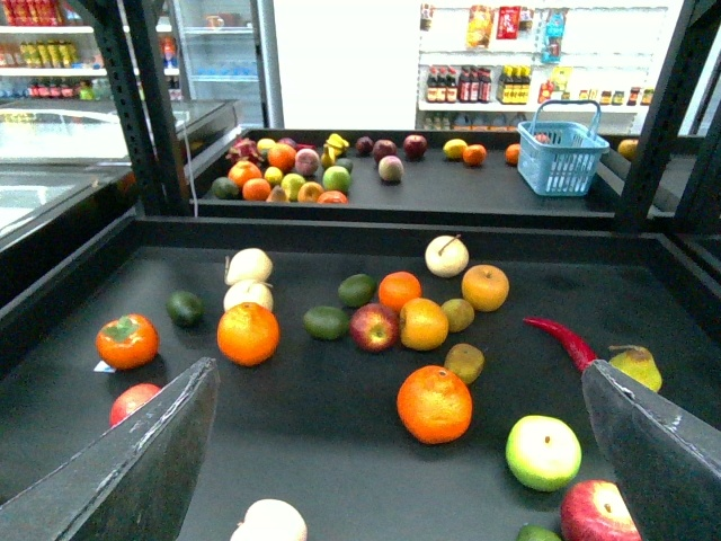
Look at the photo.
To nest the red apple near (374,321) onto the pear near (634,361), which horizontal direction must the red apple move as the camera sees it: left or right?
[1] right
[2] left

1

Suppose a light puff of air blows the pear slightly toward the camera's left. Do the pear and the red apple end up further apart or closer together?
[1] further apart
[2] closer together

2

